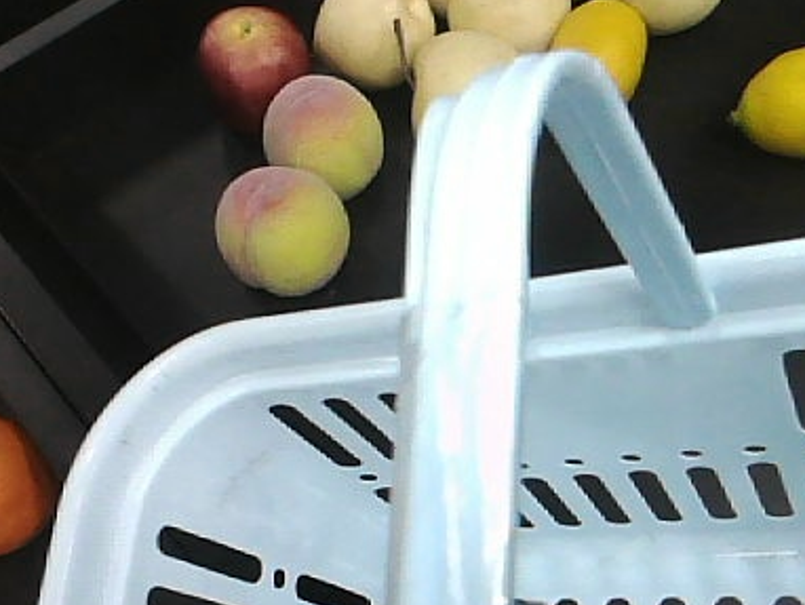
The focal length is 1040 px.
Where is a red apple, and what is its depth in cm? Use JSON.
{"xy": [253, 55], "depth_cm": 67.4}
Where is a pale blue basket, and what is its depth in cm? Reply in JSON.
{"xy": [104, 483], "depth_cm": 26.2}
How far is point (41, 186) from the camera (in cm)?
72.2
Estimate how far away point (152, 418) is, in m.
0.27
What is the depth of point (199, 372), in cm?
26.8
